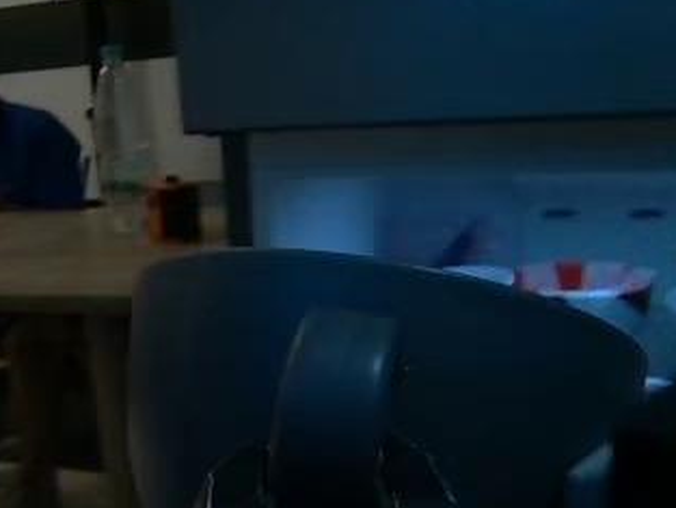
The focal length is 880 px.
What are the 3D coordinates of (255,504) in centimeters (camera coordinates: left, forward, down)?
(0.8, 8.4, 2.5)

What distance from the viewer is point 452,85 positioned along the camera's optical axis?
51.7 centimetres

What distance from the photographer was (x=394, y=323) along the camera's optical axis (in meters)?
0.099

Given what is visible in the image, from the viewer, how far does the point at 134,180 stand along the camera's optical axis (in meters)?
1.179

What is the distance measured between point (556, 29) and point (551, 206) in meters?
0.143

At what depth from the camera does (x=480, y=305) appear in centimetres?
11.9

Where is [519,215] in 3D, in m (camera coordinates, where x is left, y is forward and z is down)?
(-0.121, 0.610, -0.026)

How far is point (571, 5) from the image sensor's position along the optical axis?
0.489 m

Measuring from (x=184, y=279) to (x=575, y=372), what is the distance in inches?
2.22

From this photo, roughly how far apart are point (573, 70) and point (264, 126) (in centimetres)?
18.4

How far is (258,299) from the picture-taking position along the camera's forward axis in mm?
116

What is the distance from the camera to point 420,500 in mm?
86

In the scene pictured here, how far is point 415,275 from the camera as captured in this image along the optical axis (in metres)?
0.120

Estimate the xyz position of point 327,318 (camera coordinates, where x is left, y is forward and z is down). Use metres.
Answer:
(0.001, 0.098, 0.007)

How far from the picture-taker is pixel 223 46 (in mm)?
550

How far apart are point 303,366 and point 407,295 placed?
0.092ft

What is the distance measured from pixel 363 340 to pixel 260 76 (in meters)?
0.471
